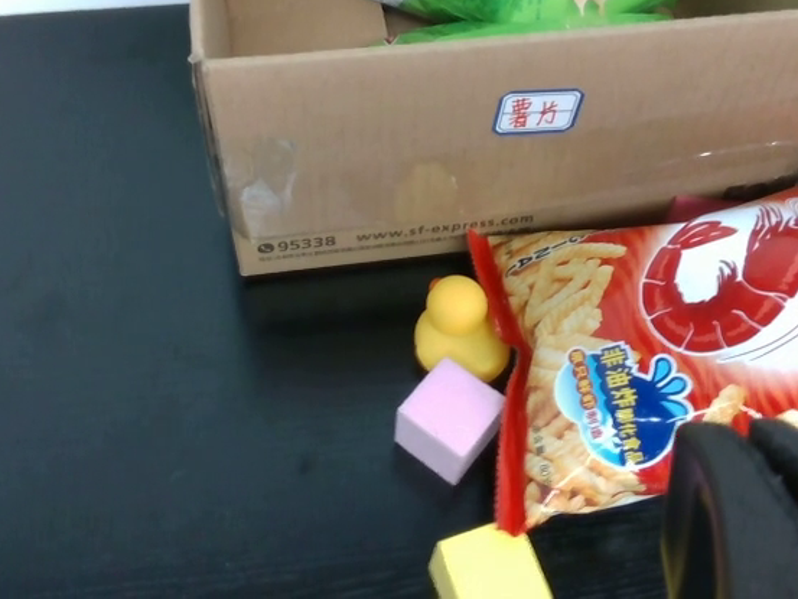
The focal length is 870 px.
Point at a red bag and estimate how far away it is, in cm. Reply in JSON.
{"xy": [677, 339], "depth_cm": 36.7}
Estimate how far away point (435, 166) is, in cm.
41.4
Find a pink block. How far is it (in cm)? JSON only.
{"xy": [449, 419], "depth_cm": 39.4}
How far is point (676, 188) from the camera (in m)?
0.461
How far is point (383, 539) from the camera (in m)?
0.395
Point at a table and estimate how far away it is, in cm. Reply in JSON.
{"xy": [85, 339], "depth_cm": 45.1}
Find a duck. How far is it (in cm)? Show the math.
Pixel: (458, 325)
Opposite edges: (457, 364), (474, 281)
Span in the image = sqrt((474 - 457)^2 + (364 - 281)^2) = 85 px
Real span ≈ 4.2 cm
Distance from the camera = focal length * real span / span in the image = 870 * 4.2 / 85 = 43.0 cm
